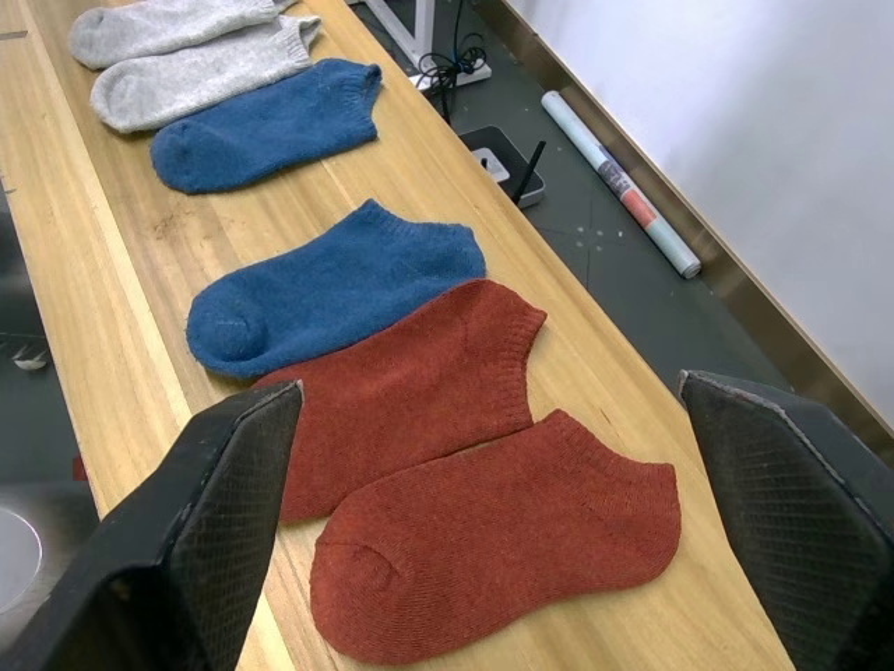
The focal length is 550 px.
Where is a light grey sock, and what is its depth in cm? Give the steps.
Position in the image: (141, 94)
Edge pixels: (94, 108), (308, 46)
Apparent size = sqrt((308 - 94)^2 + (108 - 46)^2) = 223 px
Actual size ≈ 16.7 cm
Distance = focal length * actual size / apparent size = 550 * 16.7 / 223 = 41.2 cm
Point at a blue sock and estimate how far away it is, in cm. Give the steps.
Position in the image: (312, 301)
Edge pixels: (197, 358), (454, 223)
Apparent size = sqrt((454 - 197)^2 + (358 - 223)^2) = 290 px
Actual size ≈ 18.3 cm
Distance = focal length * actual size / apparent size = 550 * 18.3 / 290 = 34.7 cm
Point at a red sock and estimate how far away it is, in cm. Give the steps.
Position in the image: (433, 387)
Edge pixels: (377, 334), (431, 458)
Apparent size = sqrt((431 - 377)^2 + (458 - 334)^2) = 135 px
Actual size ≈ 7.7 cm
Distance = focal length * actual size / apparent size = 550 * 7.7 / 135 = 31.4 cm
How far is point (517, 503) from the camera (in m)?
0.277
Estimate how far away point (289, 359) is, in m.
0.301
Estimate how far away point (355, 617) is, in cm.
23.6
